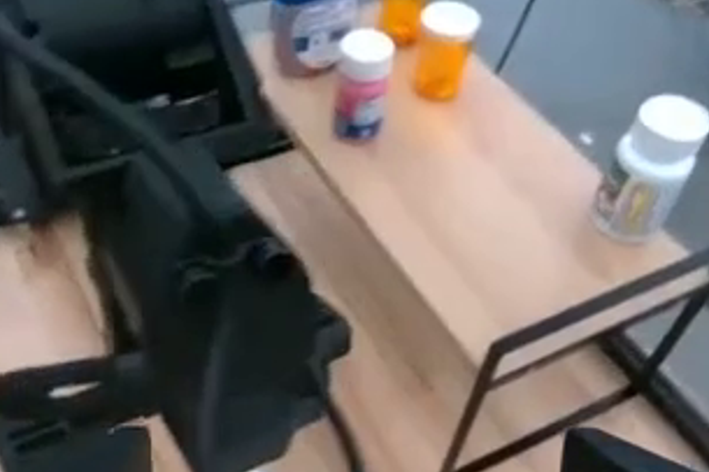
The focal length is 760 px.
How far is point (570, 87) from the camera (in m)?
2.309
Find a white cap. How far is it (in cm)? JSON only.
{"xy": [675, 122], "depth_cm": 48.3}
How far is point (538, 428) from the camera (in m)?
0.618
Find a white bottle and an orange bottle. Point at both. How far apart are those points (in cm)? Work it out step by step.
White bottle: at (642, 182), depth ≈ 50.0 cm
Orange bottle: at (452, 19), depth ≈ 62.7 cm
Offset in the image plane ≈ 18.8 cm
Depth offset = 62.7 - 50.0 = 12.7 cm
Total distance = sqrt(offset in the image plane^2 + depth offset^2) = sqrt(18.8^2 + 12.7^2) = 22.7 cm
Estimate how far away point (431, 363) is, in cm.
65.2
